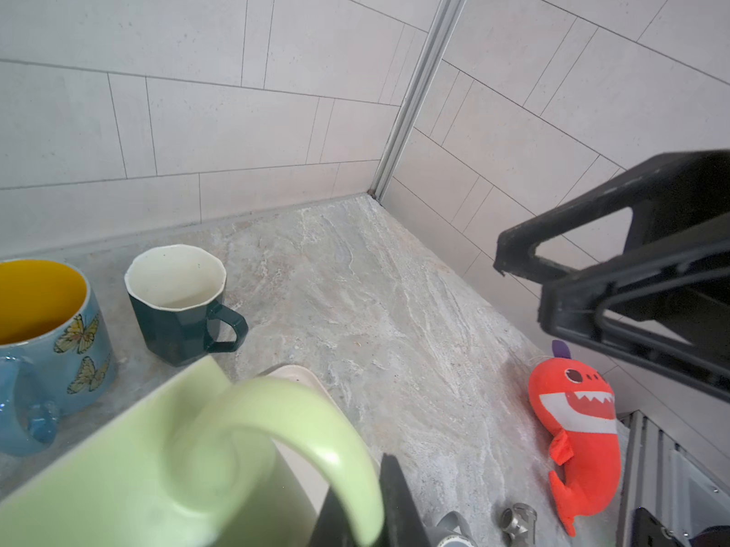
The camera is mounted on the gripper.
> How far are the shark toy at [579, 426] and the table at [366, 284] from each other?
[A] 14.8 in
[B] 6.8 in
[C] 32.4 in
A
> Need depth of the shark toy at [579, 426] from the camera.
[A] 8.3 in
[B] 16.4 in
B
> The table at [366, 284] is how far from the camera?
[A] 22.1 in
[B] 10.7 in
A
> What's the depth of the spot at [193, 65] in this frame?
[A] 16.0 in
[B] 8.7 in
A
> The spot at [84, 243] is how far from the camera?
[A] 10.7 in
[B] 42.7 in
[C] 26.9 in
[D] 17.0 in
D
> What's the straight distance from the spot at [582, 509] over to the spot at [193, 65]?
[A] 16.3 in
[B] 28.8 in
B
